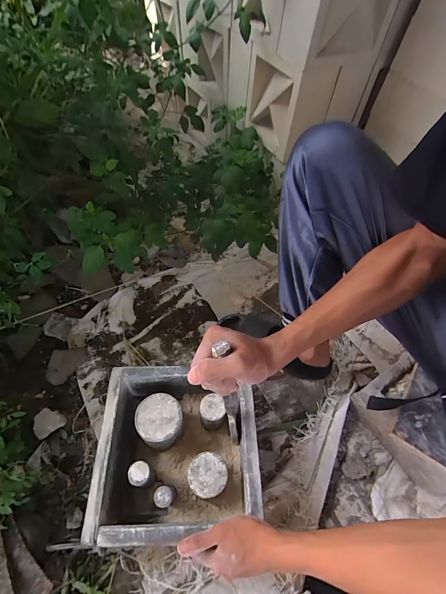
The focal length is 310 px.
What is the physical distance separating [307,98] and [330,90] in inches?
2.55

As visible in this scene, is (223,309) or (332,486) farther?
(223,309)

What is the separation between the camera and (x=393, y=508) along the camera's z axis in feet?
1.801

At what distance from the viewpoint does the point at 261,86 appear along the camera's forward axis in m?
0.800

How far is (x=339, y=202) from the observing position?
0.423 meters

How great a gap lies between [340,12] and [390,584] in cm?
84.0

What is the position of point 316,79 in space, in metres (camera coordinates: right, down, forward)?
(0.203, -0.475, 0.665)

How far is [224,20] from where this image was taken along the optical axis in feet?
2.550

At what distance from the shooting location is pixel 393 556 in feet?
0.815

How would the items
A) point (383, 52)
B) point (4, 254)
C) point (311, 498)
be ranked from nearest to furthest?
point (311, 498), point (4, 254), point (383, 52)

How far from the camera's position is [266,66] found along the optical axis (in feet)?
2.498

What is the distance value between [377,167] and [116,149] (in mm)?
868

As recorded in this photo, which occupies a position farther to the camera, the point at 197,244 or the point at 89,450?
the point at 197,244

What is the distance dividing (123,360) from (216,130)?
0.709m

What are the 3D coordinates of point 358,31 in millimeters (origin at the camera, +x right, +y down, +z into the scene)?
(277, -544, 625)

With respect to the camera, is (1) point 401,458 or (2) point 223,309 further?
(2) point 223,309

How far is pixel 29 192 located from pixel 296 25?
699 mm

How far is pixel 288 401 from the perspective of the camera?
2.155 ft

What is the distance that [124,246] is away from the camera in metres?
0.572

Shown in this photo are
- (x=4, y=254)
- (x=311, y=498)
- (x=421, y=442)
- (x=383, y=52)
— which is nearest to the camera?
(x=421, y=442)

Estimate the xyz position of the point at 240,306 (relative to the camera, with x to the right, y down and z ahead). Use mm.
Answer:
(45, 26, 786)

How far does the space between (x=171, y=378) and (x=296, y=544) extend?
0.290 meters

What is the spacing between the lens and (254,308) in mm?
777
